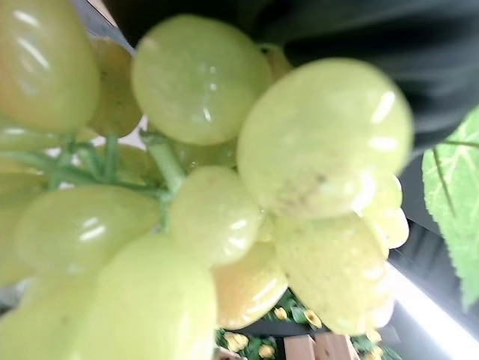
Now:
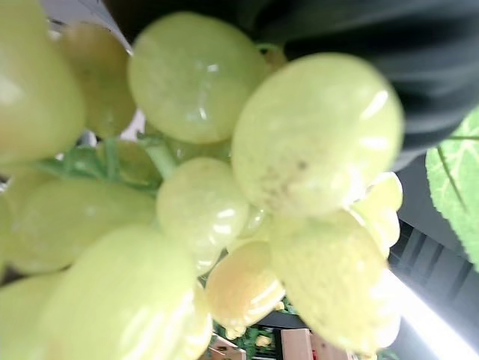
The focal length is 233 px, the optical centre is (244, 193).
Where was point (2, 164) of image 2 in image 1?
out of view
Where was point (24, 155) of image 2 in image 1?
out of view
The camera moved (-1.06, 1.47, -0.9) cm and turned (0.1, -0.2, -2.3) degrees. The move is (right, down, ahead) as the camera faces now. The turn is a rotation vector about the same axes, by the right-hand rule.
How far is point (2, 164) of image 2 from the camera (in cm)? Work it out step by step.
Match in image 1: out of view, so can't triangulate
Depth ≈ 6.3 cm
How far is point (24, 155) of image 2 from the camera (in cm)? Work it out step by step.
Match in image 1: out of view, so can't triangulate
Depth ≈ 6.2 cm
